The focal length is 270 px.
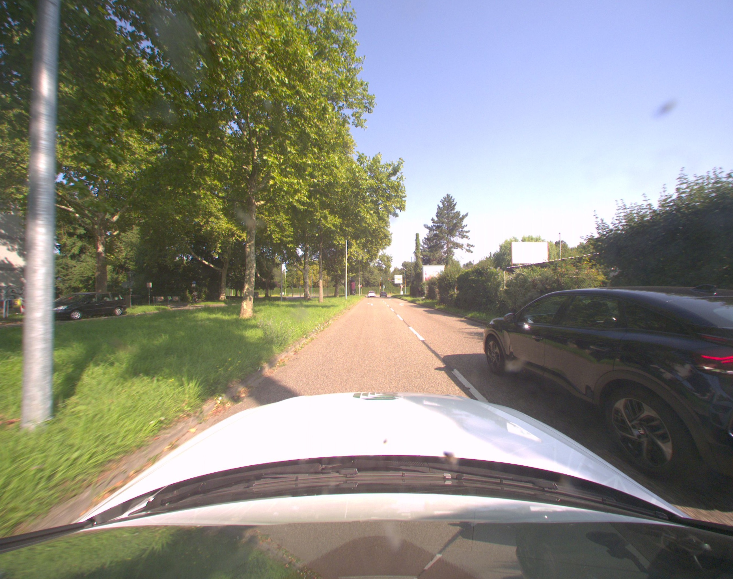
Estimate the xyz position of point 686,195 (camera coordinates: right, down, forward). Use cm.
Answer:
(574, -166, 500)

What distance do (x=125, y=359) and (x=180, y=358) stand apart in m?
0.77

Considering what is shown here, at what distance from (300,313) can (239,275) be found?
5615cm

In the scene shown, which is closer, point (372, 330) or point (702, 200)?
point (702, 200)

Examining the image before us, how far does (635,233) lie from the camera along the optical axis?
6080mm

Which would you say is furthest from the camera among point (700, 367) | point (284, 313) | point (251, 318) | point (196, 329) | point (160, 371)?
point (284, 313)

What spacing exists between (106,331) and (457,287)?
17.5 m

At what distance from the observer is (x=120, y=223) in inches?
914

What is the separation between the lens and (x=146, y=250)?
40193 millimetres

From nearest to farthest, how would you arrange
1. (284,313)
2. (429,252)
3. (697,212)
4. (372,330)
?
(697,212)
(372,330)
(284,313)
(429,252)

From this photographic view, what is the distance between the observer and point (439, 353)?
6.71 metres

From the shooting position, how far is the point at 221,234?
32634mm

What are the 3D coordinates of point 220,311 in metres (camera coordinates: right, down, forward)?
(-8.11, 1.26, 14.70)

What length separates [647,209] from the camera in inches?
255

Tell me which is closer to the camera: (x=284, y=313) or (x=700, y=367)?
(x=700, y=367)

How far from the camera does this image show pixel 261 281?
64200 millimetres

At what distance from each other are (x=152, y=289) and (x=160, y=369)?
47.2m

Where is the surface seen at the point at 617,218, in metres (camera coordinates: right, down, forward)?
(5.99, -1.68, 6.69)

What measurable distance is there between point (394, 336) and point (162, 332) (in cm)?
670

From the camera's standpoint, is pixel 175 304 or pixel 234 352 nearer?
pixel 234 352

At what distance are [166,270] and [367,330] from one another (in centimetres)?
4605

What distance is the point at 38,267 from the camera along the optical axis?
26.3m

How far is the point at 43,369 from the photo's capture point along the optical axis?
13.3ft
